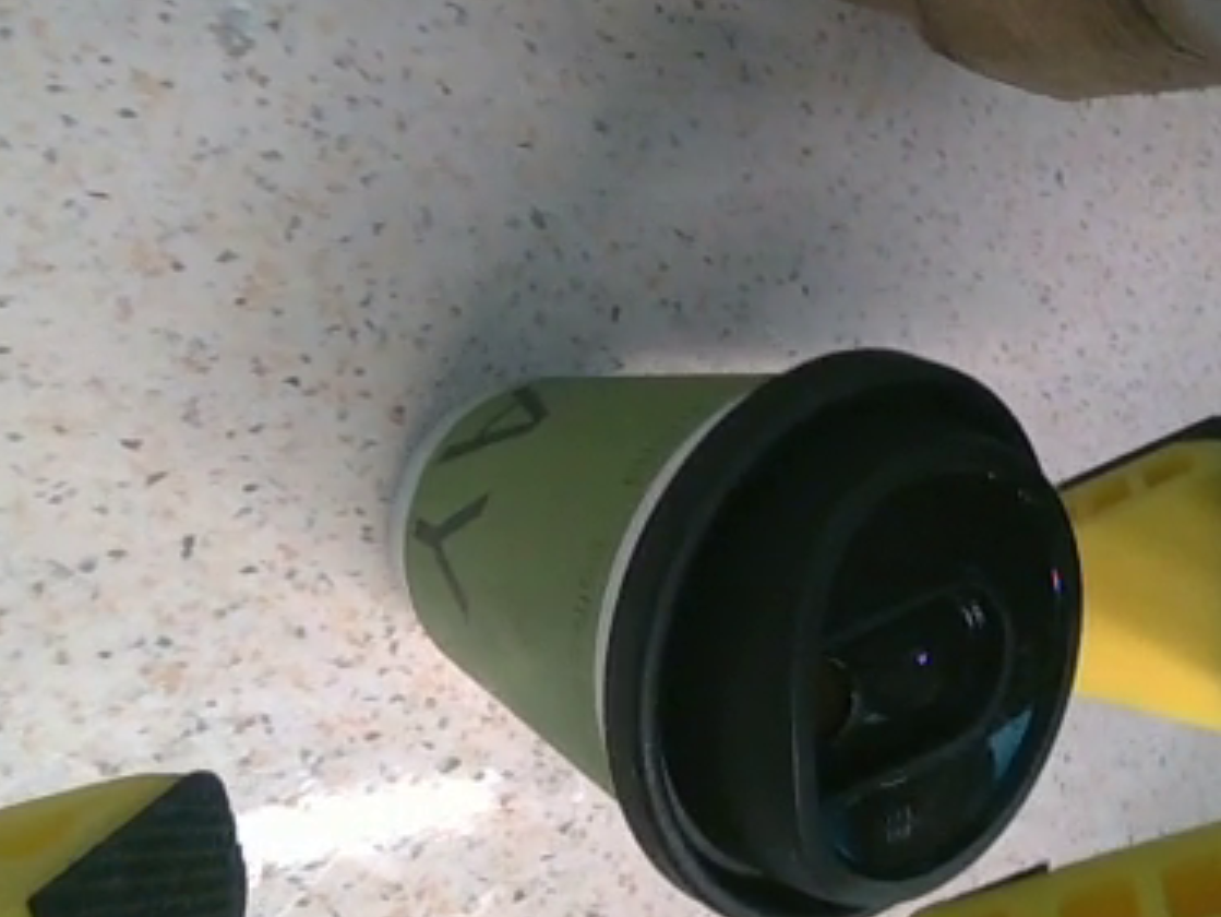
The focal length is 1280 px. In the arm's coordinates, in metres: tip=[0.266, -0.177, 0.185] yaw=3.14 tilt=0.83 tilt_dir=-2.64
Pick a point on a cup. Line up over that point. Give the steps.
Cup: pixel (783, 604)
Going straight down, the gripper lands at: (83, 493)
Error right in the image ≈ 0.052 m
Error up in the image ≈ -0.004 m
Image right, in the arm's axes = (cos(yaw), sin(yaw)) = (cos(3.14), sin(3.14)) = (-1.000, 0.002)
Image up, in the arm's axes = (-sin(yaw), cos(yaw)) = (-0.002, -1.000)
Move = error right × image right + error up × image up = 0.052 × (-1.000, 0.002) + (-0.004) × (-0.002, -1.000) = (-0.052, 0.004) m
Target = tip + move = (0.266, -0.177) + (-0.052, 0.004) = (0.214, -0.173) m
Length of the move = √((-0.052)² + 0.004²) = 0.052 m
Lined up to begin with (within 0.02 m)? 0.052 ≥ 0.02, so no
